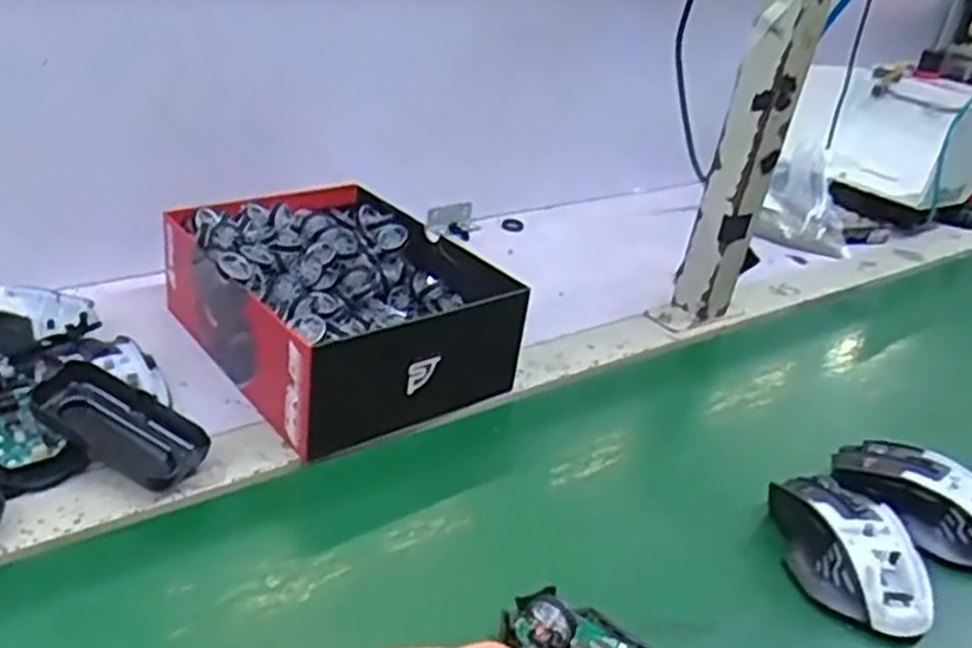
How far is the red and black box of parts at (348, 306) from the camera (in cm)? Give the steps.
Endpoints: (166, 297), (529, 297)
Real span: about 28.6 cm
Span in the image = 529 - 166 = 363 px
Focal length: about 830 px
Depth = focal length * real span / span in the image = 830 * 28.6 / 363 = 65.4 cm
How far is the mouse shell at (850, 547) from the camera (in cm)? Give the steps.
Endpoints: (769, 512), (933, 595)
Real span: about 11.0 cm
Span in the image = sqrt((933 - 769)^2 + (595 - 512)^2) = 184 px
Depth = focal length * real span / span in the image = 830 * 11.0 / 184 = 49.6 cm
